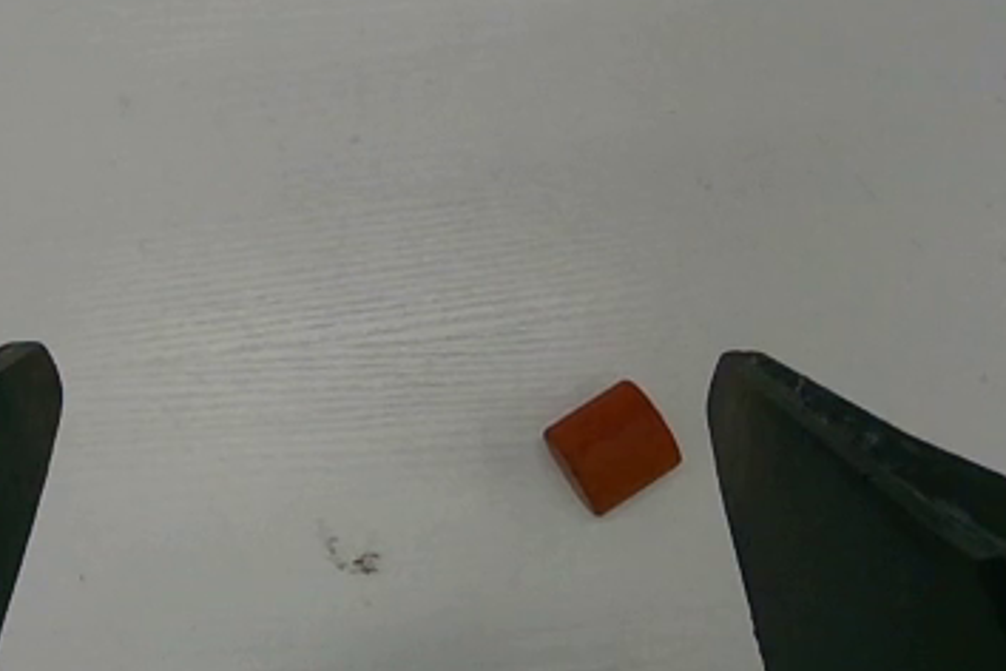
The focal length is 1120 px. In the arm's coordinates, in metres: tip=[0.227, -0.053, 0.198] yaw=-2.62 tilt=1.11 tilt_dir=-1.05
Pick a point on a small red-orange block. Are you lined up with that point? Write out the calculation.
Small red-orange block: pixel (615, 447)
Where the gripper would land if lowered vertically: (408, 446)
Gap right in the image ~ 0.058 m
Gap up in the image ~ -0.001 m
Image right, in the arm's axes = (cos(yaw), sin(yaw)) = (cos(-2.62), sin(-2.62)) = (-0.867, -0.498)
Image up, in the arm's axes = (-sin(yaw), cos(yaw)) = (0.498, -0.867)
Move = gap right * image right + gap up * image up = 0.058 * (-0.867, -0.498) + (-0.001) * (0.498, -0.867) = (-0.051, -0.028) m
Target = tip + move = (0.227, -0.053) + (-0.051, -0.028) = (0.176, -0.081) m
Length of the move = sqrt((-0.051)**2 + (-0.028)**2) = 0.058 m
Lined up (within 0.02 m)? 0.058 >= 0.02, so no
